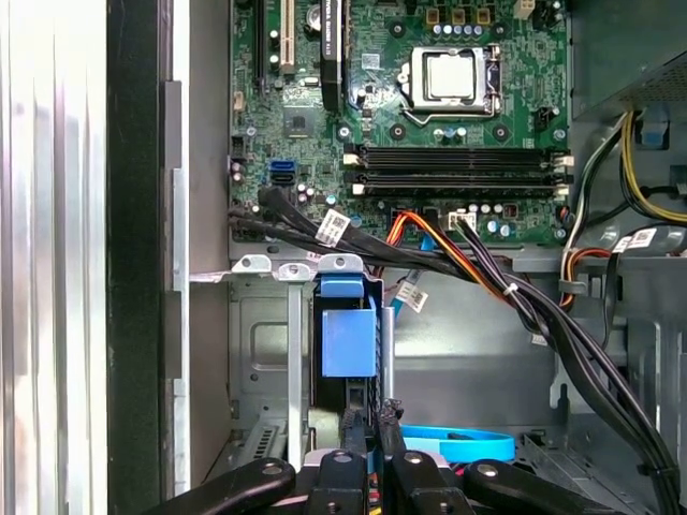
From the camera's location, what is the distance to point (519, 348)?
326mm

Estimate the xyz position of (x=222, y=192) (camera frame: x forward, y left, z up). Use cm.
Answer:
(28.5, 8.1, 4.7)

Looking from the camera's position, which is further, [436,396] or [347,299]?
[436,396]

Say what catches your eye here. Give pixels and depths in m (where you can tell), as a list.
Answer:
- cage [291,355]: 0.167 m
- disk [349,336]: 0.166 m
- cables [462,259]

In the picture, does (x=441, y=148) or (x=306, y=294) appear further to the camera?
(x=441, y=148)

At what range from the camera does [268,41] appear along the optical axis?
0.985ft

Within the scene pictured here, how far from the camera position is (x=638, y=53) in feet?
0.81

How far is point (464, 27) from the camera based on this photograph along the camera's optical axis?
0.996 ft

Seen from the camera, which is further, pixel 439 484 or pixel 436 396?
pixel 436 396

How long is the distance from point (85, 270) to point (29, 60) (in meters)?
0.17

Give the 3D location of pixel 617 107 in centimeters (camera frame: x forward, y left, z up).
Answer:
(29.1, -19.0, 10.7)

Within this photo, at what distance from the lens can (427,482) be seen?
95mm

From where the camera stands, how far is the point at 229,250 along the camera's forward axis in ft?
1.01

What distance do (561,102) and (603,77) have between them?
3.2cm

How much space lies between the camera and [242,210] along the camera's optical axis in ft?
0.89

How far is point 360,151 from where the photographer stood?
11.41 inches

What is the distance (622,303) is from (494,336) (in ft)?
0.32

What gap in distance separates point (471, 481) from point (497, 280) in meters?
0.17
